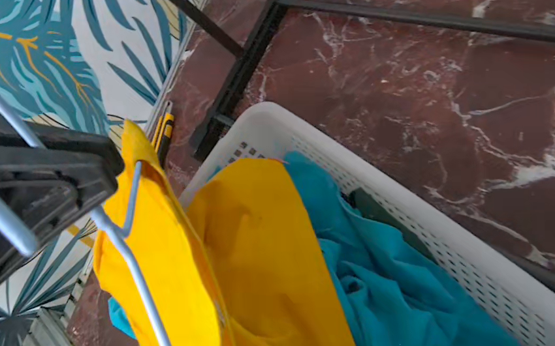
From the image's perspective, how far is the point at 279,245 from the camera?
40.3 cm

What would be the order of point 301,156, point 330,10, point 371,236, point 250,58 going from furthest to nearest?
point 250,58
point 330,10
point 301,156
point 371,236

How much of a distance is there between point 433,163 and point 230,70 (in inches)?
12.12

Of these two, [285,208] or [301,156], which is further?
[301,156]

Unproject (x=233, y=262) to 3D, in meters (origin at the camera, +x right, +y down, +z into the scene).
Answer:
(-0.044, 0.076, 0.414)

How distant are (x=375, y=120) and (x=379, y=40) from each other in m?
0.099

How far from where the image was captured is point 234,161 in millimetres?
495

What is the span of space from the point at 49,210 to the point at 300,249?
270 mm

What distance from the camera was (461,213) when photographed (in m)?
0.445

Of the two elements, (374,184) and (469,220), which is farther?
(469,220)

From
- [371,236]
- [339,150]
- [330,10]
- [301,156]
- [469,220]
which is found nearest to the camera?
[371,236]

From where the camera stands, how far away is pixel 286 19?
0.655 m

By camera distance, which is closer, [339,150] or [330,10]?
[339,150]

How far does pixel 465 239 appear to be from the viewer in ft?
1.083

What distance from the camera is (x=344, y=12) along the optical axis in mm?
579

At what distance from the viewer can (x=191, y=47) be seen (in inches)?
30.26

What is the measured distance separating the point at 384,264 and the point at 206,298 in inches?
7.27

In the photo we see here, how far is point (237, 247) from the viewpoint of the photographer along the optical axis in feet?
1.379

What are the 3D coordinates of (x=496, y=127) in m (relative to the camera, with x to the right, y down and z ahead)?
(0.191, -0.042, 0.454)

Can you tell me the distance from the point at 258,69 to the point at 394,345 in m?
0.416

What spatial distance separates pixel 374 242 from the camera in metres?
0.372

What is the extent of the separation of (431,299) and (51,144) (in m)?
0.309

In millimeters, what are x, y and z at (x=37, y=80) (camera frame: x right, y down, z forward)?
(-402, -145, 662)
